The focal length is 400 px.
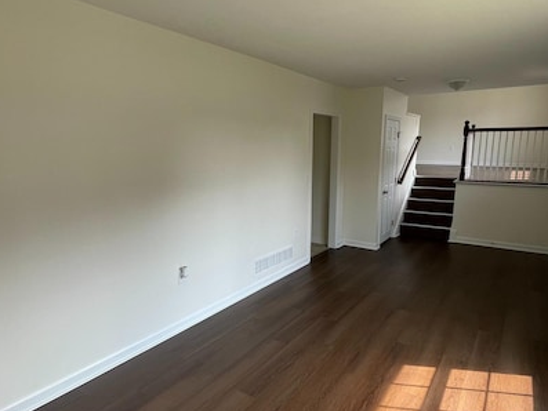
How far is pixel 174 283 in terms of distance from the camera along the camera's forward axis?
10.5 feet

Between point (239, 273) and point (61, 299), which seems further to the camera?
point (239, 273)

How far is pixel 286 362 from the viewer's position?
111 inches

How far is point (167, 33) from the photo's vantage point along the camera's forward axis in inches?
116

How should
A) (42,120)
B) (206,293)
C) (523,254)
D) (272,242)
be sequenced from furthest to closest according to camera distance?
(523,254)
(272,242)
(206,293)
(42,120)

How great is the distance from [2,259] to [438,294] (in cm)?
380

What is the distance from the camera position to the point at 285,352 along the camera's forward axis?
2.96 m

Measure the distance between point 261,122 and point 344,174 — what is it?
2.22 meters

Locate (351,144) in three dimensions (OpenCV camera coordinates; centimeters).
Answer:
(113, -88, 570)

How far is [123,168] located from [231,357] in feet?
5.07

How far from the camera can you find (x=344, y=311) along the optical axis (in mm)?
3707

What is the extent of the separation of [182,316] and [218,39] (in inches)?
88.8

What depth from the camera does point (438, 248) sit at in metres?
5.92

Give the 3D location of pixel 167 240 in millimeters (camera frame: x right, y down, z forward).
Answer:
(-819, 281, 3109)

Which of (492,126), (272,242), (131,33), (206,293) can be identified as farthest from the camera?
(492,126)

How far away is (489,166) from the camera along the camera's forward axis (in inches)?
257

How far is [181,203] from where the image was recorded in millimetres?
3192

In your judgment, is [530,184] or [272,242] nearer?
[272,242]

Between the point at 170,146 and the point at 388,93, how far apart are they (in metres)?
3.59

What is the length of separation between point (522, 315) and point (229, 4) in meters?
3.61

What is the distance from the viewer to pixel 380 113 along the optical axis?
540 cm

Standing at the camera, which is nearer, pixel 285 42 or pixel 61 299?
pixel 61 299

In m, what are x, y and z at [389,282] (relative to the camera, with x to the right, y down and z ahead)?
(1.35, 0.89, 4.49)
